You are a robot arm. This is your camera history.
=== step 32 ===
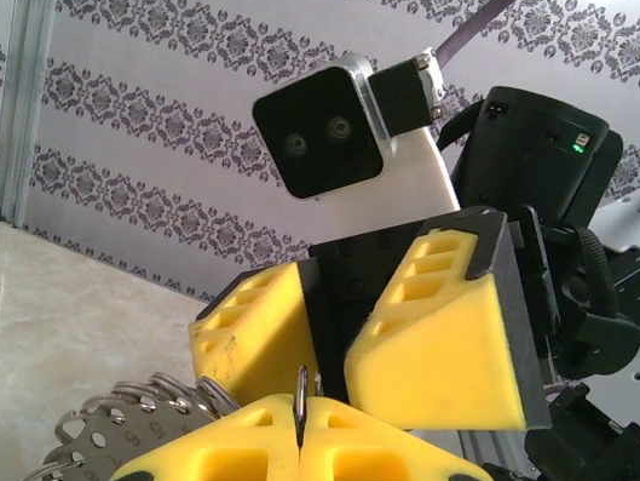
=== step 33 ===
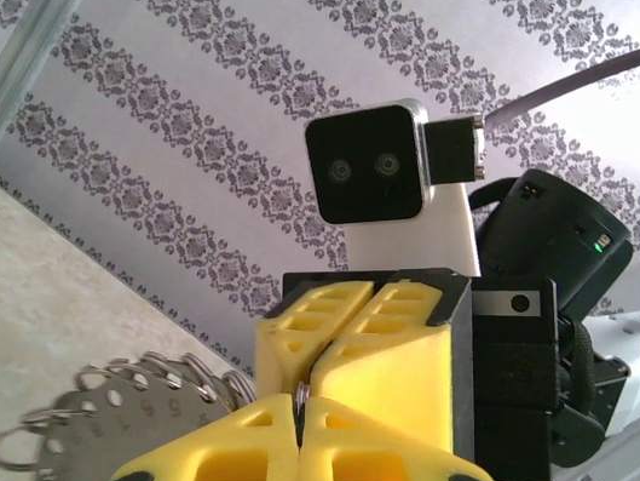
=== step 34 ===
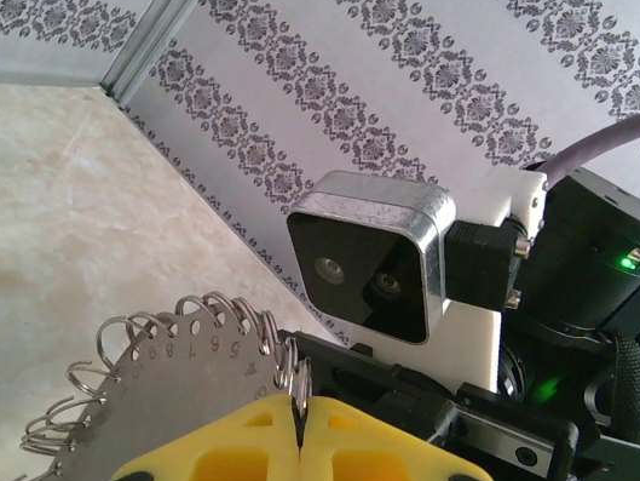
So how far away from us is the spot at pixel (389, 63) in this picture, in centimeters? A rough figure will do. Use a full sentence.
The z-distance from the camera to the spot at pixel (389, 63) is 65 centimetres.
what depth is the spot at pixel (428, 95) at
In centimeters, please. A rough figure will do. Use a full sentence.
The distance from the camera to the spot at pixel (428, 95) is 64 centimetres.
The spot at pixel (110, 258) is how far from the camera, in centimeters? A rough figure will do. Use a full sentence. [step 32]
The depth of the spot at pixel (110, 258) is 75 centimetres.
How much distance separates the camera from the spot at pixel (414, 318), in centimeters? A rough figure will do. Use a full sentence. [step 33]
Relative to the camera, the spot at pixel (414, 318) sits at a depth of 12 centimetres.
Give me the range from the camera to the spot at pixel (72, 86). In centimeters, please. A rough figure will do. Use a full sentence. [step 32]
The picture puts the spot at pixel (72, 86) at a depth of 69 centimetres.
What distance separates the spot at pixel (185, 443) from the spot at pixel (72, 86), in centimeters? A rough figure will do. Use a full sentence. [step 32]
Going straight from the spot at pixel (185, 443) to the spot at pixel (72, 86) covers 76 centimetres.
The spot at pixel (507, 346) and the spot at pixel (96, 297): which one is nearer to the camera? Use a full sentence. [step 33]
Of the spot at pixel (507, 346) and the spot at pixel (96, 297), the lower depth value goes to the spot at pixel (507, 346).
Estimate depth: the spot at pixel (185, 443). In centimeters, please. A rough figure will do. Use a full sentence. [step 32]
Relative to the camera, the spot at pixel (185, 443) sits at a depth of 7 centimetres.
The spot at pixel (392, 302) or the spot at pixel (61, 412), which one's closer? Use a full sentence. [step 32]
Weighing the spot at pixel (61, 412) against the spot at pixel (392, 302) for camera distance, the nearer is the spot at pixel (392, 302).
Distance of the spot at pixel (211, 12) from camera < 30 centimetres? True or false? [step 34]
False.
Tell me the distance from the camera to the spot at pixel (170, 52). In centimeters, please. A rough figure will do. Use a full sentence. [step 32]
The camera's distance to the spot at pixel (170, 52) comes out to 66 centimetres.
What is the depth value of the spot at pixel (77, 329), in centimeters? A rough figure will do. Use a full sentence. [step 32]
Measured from the camera, the spot at pixel (77, 329) is 49 centimetres away.
